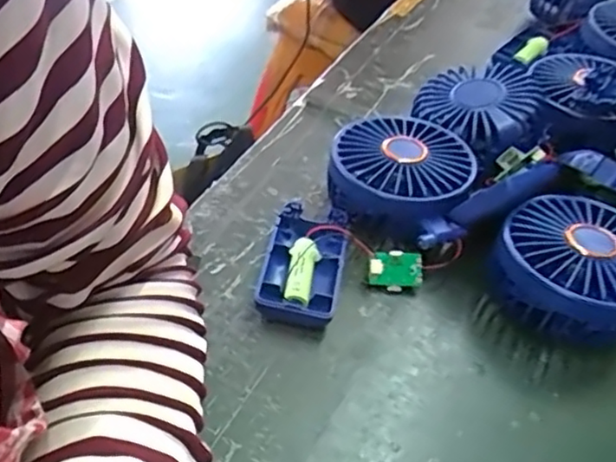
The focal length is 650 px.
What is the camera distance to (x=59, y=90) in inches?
7.25

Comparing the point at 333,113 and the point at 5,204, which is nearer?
the point at 5,204

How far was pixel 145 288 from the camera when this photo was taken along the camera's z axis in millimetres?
262

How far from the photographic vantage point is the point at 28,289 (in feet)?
0.796

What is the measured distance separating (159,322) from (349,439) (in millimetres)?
121

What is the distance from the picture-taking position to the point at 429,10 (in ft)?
2.247

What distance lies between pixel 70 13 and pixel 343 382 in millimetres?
235

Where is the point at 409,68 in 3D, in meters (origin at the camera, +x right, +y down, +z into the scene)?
(0.081, -0.138, 0.592)

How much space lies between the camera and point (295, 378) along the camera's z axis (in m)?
0.342

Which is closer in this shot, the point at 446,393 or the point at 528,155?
the point at 446,393

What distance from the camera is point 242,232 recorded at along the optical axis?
0.421 meters

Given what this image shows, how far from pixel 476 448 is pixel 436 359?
54mm

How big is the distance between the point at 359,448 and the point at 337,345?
0.206 feet

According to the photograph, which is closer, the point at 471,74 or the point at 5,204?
the point at 5,204

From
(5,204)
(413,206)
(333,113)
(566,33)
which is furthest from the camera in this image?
(566,33)

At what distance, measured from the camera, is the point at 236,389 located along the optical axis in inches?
12.97

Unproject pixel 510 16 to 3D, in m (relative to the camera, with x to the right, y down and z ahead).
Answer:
(0.188, -0.205, 0.694)

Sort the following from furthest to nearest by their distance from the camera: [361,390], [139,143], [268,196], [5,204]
[268,196]
[361,390]
[139,143]
[5,204]

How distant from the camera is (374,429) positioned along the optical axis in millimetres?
327

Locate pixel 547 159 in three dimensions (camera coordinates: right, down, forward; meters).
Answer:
(0.141, -0.042, 0.436)

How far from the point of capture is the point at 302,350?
0.357m

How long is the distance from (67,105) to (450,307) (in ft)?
0.909

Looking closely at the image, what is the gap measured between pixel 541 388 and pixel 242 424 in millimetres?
161
